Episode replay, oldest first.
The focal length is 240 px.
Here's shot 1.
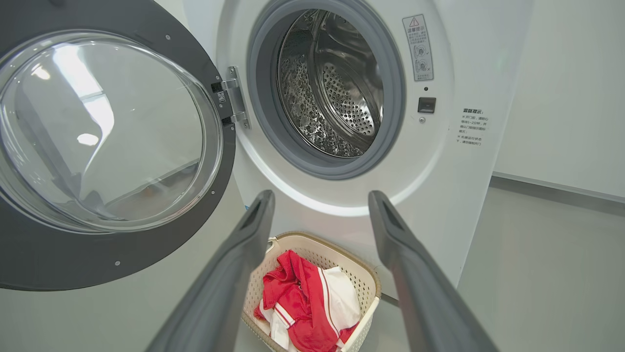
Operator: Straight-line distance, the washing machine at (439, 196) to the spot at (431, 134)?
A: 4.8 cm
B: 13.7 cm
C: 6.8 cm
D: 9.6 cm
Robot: D
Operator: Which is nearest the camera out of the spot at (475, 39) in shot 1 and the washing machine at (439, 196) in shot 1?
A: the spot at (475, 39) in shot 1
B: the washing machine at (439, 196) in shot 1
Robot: A
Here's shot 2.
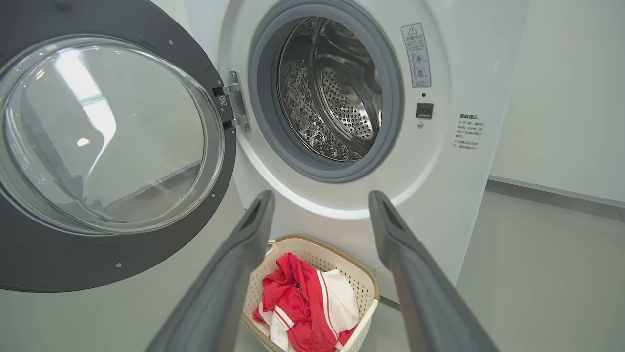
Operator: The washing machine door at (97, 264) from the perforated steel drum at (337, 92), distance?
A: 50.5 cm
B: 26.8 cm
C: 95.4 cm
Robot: A
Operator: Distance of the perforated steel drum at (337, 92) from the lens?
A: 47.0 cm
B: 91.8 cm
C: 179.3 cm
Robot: A
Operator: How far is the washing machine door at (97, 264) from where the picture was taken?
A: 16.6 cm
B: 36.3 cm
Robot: B
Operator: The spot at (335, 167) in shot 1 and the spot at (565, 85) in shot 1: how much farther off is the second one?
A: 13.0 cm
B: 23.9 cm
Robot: A
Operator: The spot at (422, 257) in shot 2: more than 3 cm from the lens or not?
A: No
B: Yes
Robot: B
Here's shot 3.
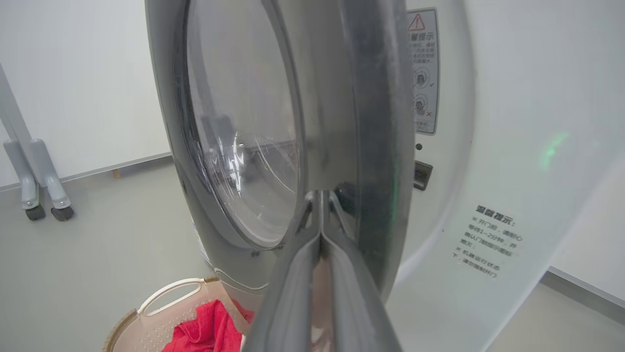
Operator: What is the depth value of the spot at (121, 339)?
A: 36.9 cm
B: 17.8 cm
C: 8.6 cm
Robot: A
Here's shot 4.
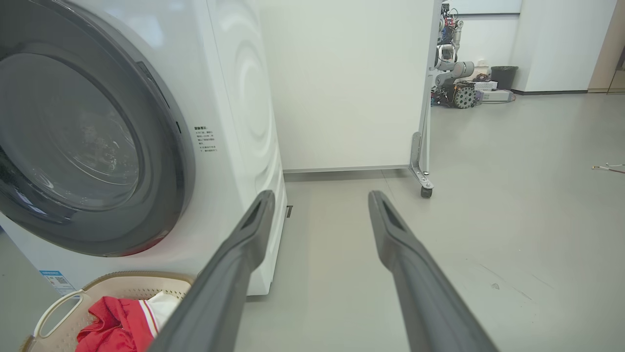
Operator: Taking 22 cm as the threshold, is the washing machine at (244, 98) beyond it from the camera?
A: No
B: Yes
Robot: B
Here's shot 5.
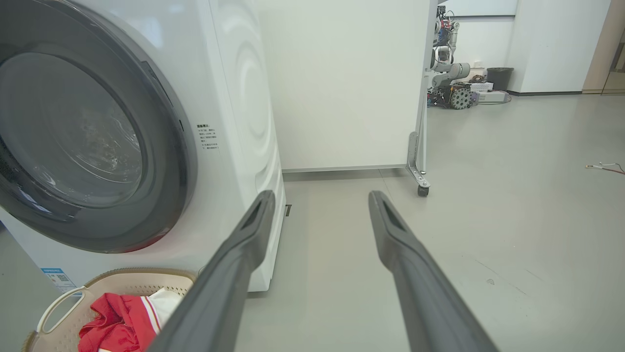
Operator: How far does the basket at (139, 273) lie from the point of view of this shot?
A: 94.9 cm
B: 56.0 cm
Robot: B
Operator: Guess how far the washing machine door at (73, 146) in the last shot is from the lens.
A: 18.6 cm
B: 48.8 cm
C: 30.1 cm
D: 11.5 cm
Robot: B
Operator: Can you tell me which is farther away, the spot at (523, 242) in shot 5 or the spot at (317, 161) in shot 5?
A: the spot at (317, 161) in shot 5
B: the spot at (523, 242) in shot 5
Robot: A
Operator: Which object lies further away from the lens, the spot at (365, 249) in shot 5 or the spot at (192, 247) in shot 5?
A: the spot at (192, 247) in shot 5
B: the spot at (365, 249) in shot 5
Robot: B
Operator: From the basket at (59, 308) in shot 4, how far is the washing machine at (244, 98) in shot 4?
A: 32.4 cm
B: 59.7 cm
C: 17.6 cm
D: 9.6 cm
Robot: B
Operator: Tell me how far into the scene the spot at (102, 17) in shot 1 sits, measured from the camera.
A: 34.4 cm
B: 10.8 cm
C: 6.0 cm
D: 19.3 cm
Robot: A
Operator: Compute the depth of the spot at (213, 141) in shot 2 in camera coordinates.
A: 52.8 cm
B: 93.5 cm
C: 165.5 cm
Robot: A
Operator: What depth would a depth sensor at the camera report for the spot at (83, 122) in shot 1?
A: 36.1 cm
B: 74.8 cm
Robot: A
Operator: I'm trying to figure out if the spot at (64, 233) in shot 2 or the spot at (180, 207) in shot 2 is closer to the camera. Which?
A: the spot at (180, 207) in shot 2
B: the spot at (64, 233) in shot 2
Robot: B
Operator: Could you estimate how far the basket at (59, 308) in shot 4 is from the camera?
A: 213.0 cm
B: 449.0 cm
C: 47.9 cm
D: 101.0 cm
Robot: C
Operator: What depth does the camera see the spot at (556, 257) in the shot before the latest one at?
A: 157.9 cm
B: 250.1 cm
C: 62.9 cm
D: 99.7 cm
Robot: C
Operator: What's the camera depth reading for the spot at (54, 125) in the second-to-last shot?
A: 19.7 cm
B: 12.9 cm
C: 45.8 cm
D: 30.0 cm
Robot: C
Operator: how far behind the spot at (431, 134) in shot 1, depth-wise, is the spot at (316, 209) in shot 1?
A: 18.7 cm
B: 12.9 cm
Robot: A
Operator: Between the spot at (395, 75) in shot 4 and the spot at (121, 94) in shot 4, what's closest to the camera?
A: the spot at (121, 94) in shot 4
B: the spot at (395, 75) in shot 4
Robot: A
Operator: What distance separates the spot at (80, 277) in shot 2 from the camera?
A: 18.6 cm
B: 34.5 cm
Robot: B
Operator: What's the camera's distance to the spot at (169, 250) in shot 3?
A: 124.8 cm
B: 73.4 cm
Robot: B
